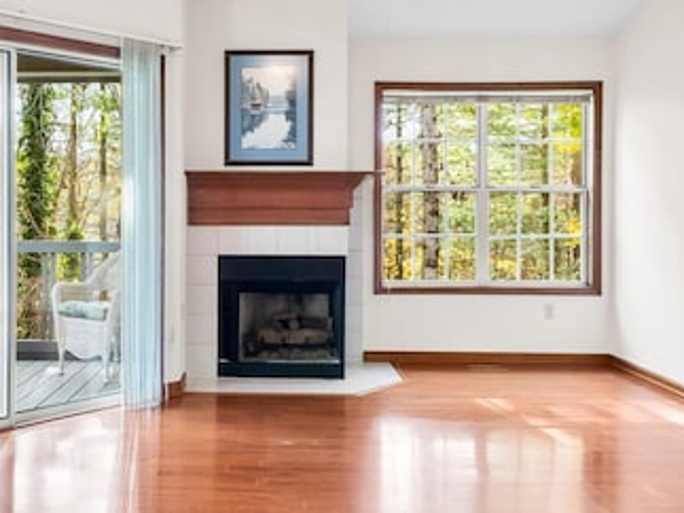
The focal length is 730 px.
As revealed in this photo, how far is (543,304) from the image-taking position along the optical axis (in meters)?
6.01

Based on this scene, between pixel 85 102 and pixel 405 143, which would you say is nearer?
pixel 85 102

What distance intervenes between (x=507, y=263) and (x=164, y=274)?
9.46ft

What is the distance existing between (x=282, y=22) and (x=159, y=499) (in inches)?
134

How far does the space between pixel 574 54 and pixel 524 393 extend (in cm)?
272

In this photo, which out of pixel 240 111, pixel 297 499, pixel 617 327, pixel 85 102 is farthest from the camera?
pixel 617 327

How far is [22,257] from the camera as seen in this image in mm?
3854

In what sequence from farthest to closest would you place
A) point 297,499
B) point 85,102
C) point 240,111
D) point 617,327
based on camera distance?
point 617,327, point 240,111, point 85,102, point 297,499

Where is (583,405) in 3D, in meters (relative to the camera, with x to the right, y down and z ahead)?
(1.46, 0.91, 4.79)

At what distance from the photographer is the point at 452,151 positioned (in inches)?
237

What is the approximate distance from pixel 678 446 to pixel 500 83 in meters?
3.05

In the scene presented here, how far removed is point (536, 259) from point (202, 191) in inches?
110

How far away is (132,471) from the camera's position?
3251 millimetres

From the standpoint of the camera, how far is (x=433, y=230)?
238 inches

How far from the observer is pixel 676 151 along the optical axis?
16.6ft

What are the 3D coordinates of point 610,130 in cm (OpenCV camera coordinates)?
(207, -100, 596)

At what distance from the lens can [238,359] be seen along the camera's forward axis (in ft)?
16.9

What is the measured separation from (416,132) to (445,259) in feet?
3.46

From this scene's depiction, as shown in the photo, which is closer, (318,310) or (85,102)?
(85,102)

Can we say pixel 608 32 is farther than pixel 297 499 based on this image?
Yes

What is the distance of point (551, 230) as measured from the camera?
6.10 meters

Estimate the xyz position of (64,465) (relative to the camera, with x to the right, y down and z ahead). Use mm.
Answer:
(-1284, 960, 3292)

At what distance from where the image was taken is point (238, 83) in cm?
503
